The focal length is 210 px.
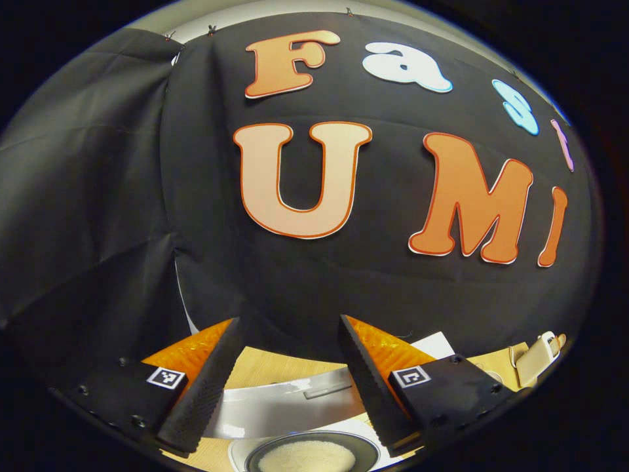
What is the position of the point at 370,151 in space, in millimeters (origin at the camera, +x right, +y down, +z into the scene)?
(118, -191, 384)

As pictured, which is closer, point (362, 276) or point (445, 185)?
point (445, 185)

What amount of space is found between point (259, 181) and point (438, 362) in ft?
1.540

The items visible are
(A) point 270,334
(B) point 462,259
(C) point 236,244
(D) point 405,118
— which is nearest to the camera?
(D) point 405,118

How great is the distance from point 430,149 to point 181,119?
65.3 cm

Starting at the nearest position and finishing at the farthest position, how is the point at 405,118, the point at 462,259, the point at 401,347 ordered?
the point at 401,347
the point at 405,118
the point at 462,259

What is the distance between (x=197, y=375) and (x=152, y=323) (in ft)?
2.138

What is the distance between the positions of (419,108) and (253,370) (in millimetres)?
834

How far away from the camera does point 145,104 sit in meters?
0.344

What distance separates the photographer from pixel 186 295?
618 millimetres

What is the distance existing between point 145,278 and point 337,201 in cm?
57.7

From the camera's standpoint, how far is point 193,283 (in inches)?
23.77

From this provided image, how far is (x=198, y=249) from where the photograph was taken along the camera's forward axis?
56.4 cm

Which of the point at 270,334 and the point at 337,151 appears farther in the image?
the point at 270,334

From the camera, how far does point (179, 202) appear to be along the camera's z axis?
50.6 cm

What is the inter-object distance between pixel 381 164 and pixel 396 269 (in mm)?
255

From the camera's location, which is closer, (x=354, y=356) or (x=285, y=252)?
(x=354, y=356)

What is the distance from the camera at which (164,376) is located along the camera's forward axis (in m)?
0.052

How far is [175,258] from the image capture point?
57.4 cm

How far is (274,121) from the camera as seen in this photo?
0.400 metres

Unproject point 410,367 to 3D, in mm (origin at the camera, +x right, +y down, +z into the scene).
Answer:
(51, 73, 77)

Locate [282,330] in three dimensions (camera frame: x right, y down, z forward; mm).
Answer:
(-91, 335, 586)

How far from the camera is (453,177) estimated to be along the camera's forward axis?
360 millimetres
